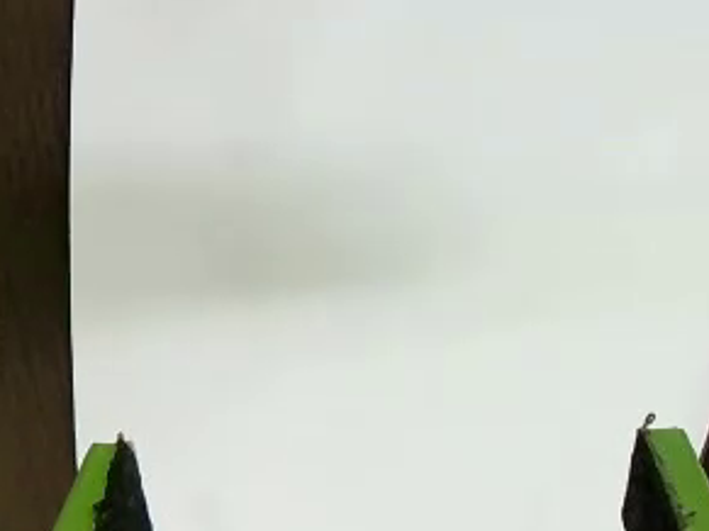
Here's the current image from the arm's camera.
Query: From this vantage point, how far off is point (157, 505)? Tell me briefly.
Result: The scene depth at point (157, 505) is 21.9 cm.
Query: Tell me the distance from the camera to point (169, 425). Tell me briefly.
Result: Point (169, 425) has a depth from the camera of 21.0 cm.
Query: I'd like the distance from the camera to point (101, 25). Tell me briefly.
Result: Point (101, 25) has a depth from the camera of 16.8 cm.
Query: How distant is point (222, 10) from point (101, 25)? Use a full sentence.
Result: The actual distance between point (101, 25) and point (222, 10) is close to 2.6 cm.
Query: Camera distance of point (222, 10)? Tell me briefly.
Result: Point (222, 10) lies at roughly 17.5 cm from the camera.
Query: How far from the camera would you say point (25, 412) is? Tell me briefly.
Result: From the lens, point (25, 412) is about 20.1 cm away.
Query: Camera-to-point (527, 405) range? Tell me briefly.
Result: The scene depth at point (527, 405) is 25.3 cm.
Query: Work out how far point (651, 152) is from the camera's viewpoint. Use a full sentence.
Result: From where the picture was taken, point (651, 152) is about 23.2 cm away.
